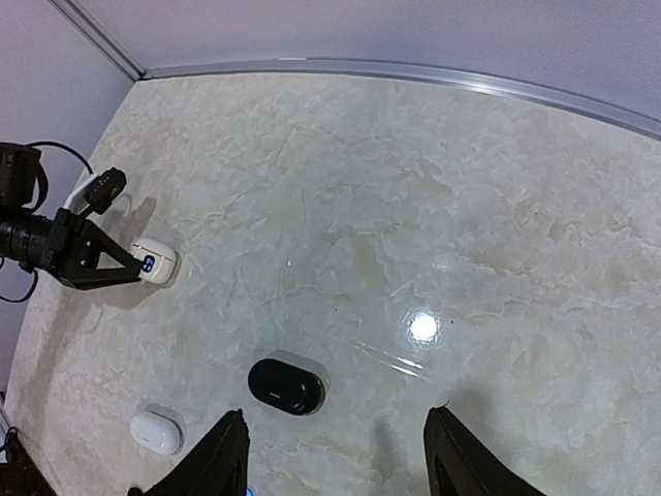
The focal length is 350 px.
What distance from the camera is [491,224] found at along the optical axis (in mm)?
287

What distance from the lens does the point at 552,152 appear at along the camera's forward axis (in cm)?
28.8

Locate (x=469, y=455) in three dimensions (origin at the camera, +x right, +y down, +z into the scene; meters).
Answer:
(0.030, 0.046, 0.064)

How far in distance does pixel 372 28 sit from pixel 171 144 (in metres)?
0.312

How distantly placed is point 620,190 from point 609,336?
0.454 ft

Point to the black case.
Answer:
[286,384]

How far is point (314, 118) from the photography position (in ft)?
1.266

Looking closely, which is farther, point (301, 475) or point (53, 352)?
point (53, 352)

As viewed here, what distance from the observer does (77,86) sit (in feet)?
1.645

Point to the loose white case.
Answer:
[155,431]

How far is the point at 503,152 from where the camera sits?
0.304 m

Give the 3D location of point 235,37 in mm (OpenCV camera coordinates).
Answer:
(-139, -303, 437)

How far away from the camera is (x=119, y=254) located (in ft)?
1.075

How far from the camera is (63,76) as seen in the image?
468 mm

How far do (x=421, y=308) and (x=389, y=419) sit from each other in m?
0.095

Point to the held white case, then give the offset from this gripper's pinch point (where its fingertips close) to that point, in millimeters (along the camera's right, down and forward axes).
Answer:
[155,261], offset (-197, -35, 265)

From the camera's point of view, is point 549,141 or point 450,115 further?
point 450,115

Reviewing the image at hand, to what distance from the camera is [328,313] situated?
30.5 centimetres

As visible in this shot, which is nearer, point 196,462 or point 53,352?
point 196,462

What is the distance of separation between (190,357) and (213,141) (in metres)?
0.268
